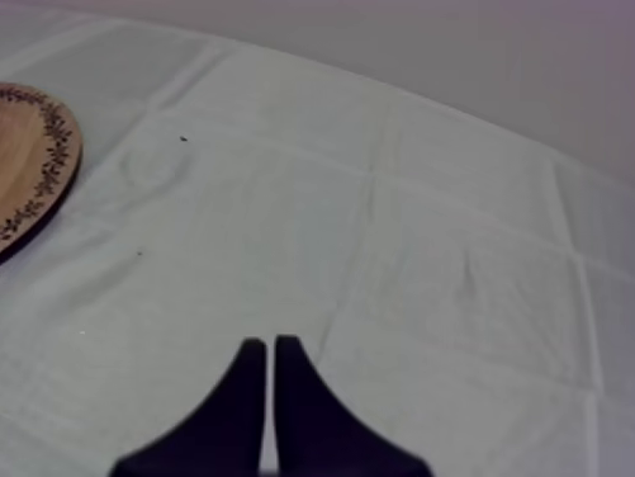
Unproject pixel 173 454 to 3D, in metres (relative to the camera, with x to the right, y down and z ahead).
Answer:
(-0.019, 0.030, 0.061)

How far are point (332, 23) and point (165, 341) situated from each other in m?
0.434

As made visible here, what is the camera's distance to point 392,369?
1.019 ft

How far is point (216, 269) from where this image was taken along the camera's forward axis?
330mm

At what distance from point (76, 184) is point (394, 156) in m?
0.295

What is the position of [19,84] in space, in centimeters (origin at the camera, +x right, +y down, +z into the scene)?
(-30.3, -15.9, 42.0)

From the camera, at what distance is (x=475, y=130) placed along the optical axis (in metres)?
0.569

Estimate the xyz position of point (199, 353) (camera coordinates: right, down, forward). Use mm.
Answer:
(-69, 68, 281)

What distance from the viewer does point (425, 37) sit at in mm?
546

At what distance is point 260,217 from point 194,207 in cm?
5.1

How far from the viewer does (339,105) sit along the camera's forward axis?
520mm

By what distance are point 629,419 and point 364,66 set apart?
18.99 inches

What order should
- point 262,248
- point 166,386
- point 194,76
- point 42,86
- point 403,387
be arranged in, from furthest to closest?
point 194,76
point 42,86
point 262,248
point 403,387
point 166,386

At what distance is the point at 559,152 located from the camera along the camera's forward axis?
59.5 centimetres

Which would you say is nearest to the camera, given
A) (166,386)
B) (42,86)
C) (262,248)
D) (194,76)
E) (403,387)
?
(166,386)

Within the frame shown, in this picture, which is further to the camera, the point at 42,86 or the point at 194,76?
the point at 194,76

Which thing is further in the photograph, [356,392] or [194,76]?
[194,76]

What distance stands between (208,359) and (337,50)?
431mm

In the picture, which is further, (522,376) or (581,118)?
(581,118)

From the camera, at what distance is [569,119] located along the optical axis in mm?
571

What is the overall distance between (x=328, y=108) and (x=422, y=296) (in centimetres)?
24.5

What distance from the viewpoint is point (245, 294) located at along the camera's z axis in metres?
0.320

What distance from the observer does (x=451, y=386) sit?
0.312 meters
